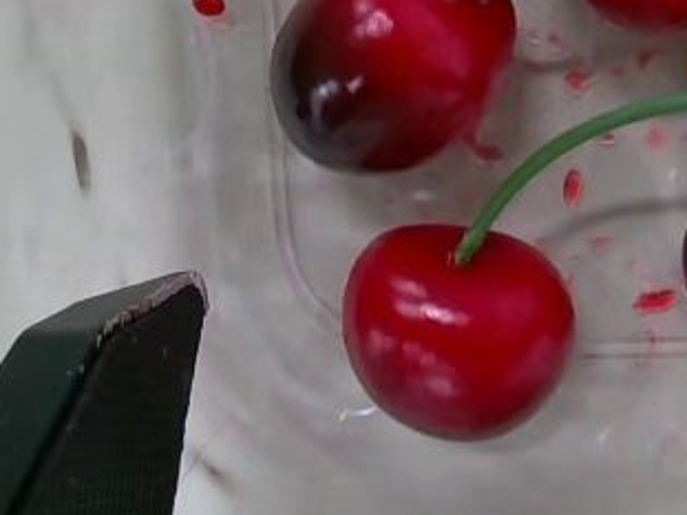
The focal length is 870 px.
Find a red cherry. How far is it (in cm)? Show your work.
Pixel: (460, 348)
Opposite edges: (343, 332), (573, 332)
Size in the image = 573 - 343 = 230 px
Actual size ≈ 3.1 cm
Distance from the camera = focal length · actual size / size in the image = 870 · 3.1 / 230 = 11.7 cm
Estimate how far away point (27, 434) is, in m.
0.065
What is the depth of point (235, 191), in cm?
13.0
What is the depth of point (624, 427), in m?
0.133
